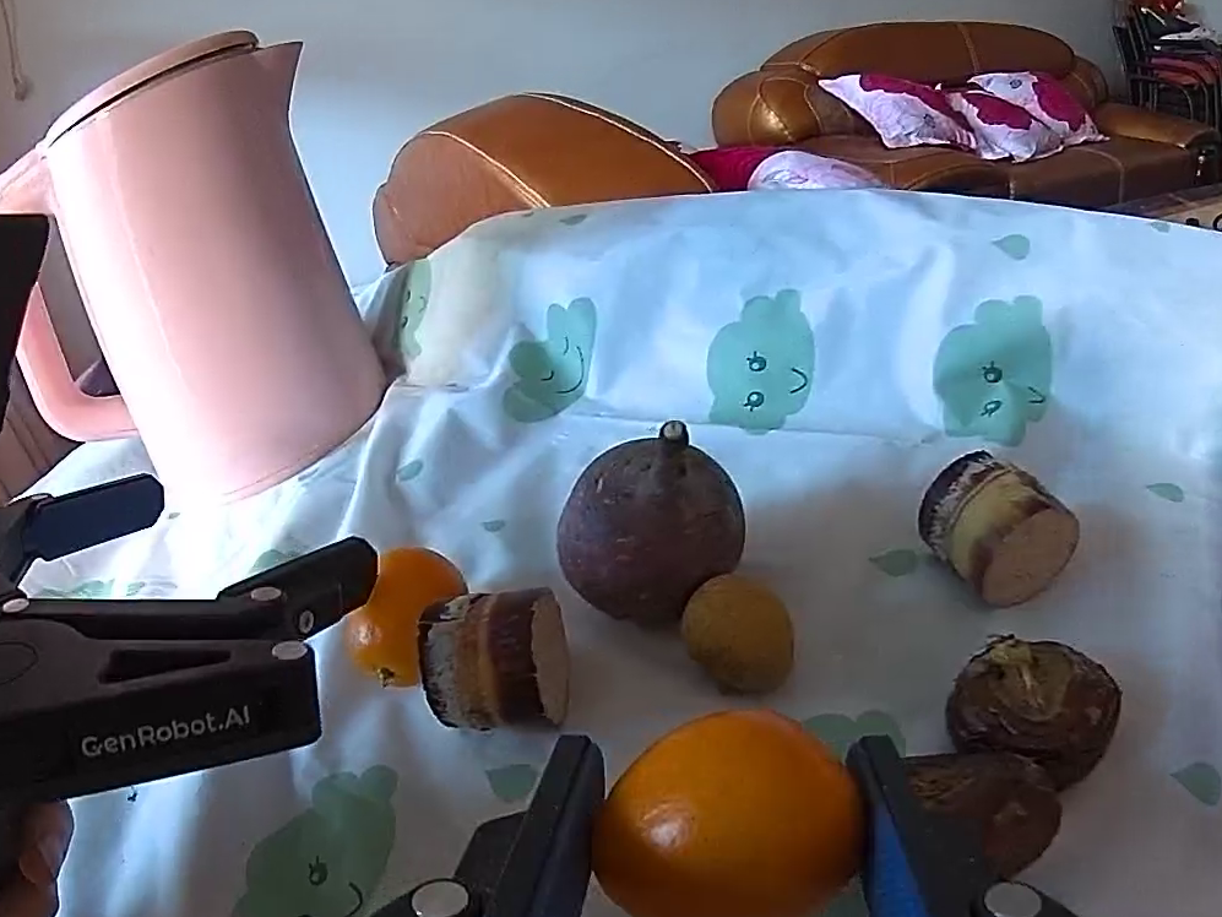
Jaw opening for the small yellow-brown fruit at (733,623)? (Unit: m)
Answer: Around 0.026 m
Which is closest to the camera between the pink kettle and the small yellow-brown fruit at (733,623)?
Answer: The small yellow-brown fruit
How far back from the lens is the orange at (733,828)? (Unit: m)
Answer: Around 0.095 m
